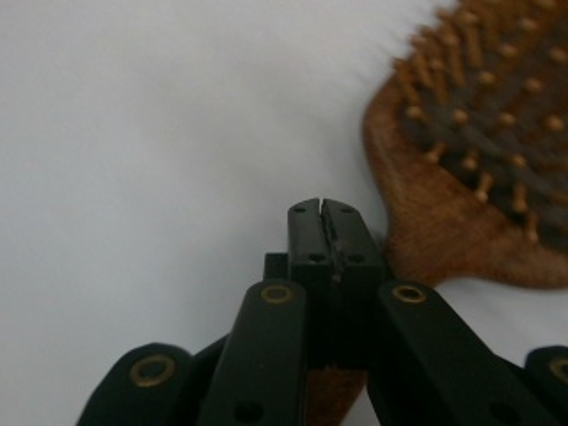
camera-nearest of pixel 384,171 and pixel 306,125 = pixel 384,171
dist the brush at 474,178 to pixel 536,291 (centimeters) = 4.5
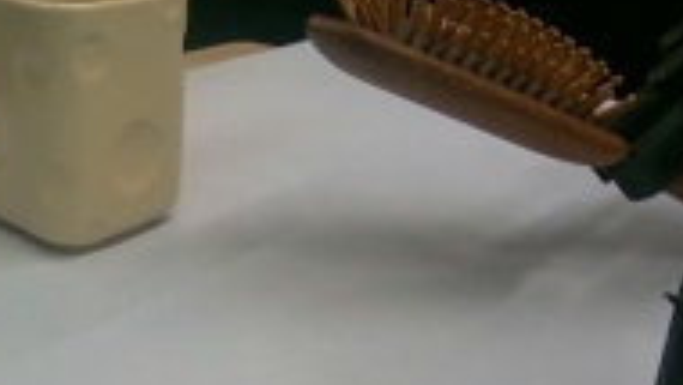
camera-nearest of pixel 425,120 and the cup at 73,102 = cup at 73,102
dist pixel 382,185 to the hairbrush at 476,77 (centimeters) = 14.8
